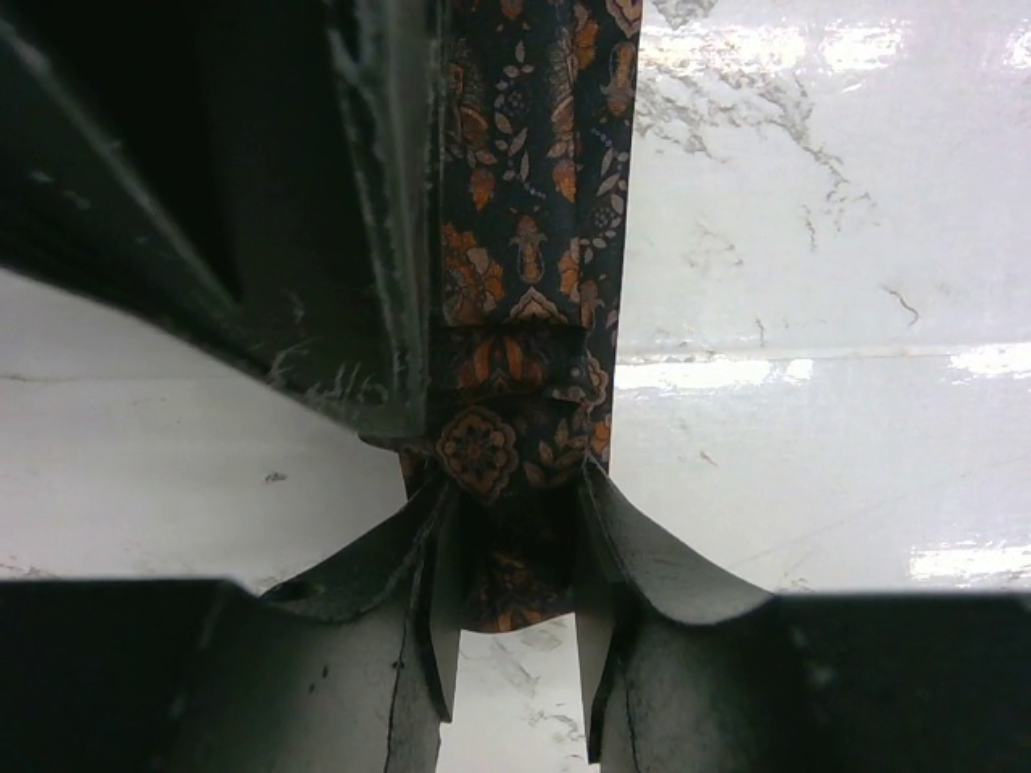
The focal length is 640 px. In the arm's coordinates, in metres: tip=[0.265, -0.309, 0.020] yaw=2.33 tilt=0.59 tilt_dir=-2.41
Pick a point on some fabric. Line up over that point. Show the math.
Fabric: at (542, 71)
Where the gripper would land: (517, 468)
Gap right in the image ≈ 0.006 m
Gap up in the image ≈ 0.086 m
Image right, in the arm's axes = (cos(yaw), sin(yaw)) = (cos(2.33), sin(2.33)) = (-0.688, 0.725)
Image up, in the arm's axes = (-sin(yaw), cos(yaw)) = (-0.725, -0.688)
Move = gap right × image right + gap up × image up = 0.006 × (-0.688, 0.725) + 0.086 × (-0.725, -0.688) = (-0.066, -0.055) m
Target = tip + move = (0.265, -0.309) + (-0.066, -0.055) = (0.199, -0.364) m
Length of the move = √((-0.066)² + (-0.055)²) = 0.086 m
Already lined up (within 0.02 m)? 0.086 ≥ 0.02, so no
